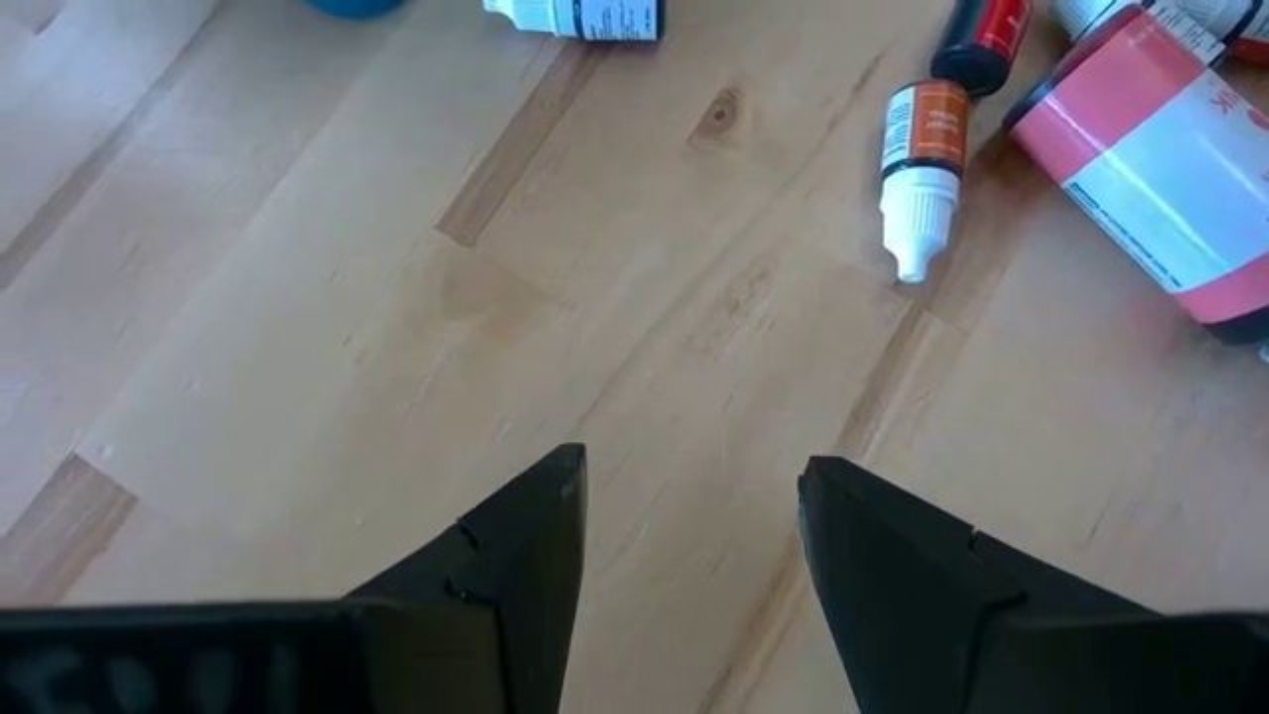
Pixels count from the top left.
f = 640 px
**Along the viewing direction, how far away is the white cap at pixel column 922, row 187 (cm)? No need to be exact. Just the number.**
15

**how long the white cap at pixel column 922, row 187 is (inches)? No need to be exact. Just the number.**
1

